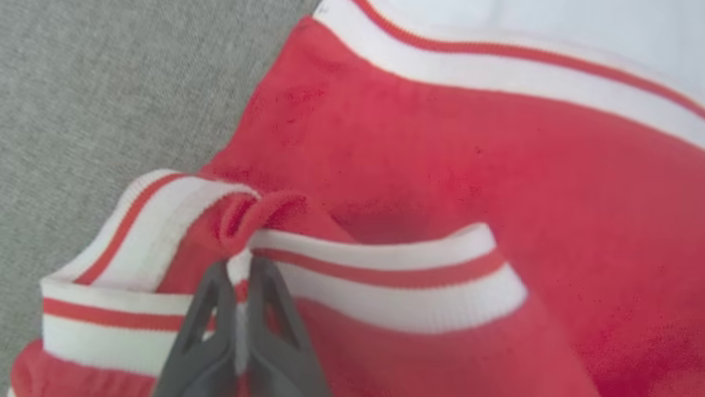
how about pixel 224,109, is it farther than 10 in from the camera

nope

Measure how much further back pixel 274,67 is relative to pixel 610,350. Answer in inches. Just the number.

0.9

Give me the depth of pixel 536,154. Answer in inches. Just the number.

5.2

